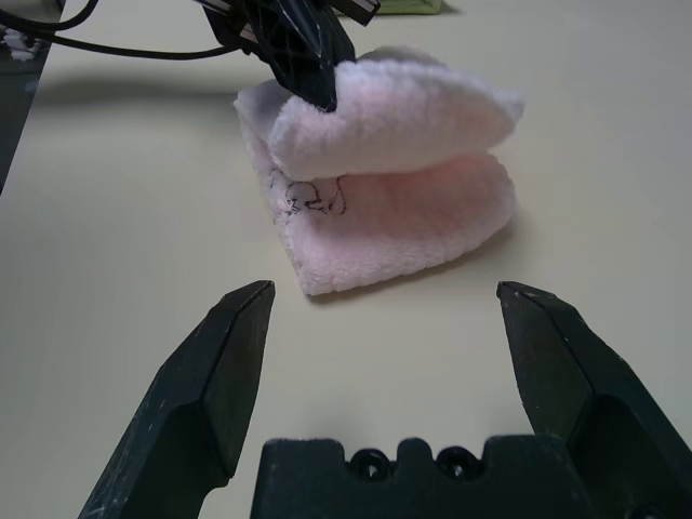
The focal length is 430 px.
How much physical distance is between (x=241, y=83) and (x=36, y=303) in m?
0.23

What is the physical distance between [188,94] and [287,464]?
32.2cm

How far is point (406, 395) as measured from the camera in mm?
175

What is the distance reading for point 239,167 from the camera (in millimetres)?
267

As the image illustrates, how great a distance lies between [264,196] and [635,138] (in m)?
0.30

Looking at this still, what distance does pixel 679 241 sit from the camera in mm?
254

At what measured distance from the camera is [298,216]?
0.23 meters

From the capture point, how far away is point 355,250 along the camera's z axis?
22.4cm

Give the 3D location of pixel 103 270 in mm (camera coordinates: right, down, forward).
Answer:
(-115, 5, 205)

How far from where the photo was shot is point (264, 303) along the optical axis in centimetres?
11.5

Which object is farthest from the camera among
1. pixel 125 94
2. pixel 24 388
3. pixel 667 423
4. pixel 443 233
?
pixel 125 94

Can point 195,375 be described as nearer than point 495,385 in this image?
Yes

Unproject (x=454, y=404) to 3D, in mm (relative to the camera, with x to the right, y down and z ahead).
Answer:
(48, 60, 174)

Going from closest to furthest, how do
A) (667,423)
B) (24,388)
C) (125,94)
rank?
(667,423)
(24,388)
(125,94)

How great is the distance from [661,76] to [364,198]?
38.2cm

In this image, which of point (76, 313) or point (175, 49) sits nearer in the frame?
point (76, 313)

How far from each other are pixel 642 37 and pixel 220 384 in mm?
626

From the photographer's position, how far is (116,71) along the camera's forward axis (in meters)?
0.34

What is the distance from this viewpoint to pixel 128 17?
1.350ft

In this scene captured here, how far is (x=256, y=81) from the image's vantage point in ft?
1.12

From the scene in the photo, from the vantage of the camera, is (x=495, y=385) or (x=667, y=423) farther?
(x=495, y=385)

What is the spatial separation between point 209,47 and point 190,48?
16 mm

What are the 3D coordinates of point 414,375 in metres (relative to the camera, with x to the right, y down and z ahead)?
(0.032, 0.050, 0.182)
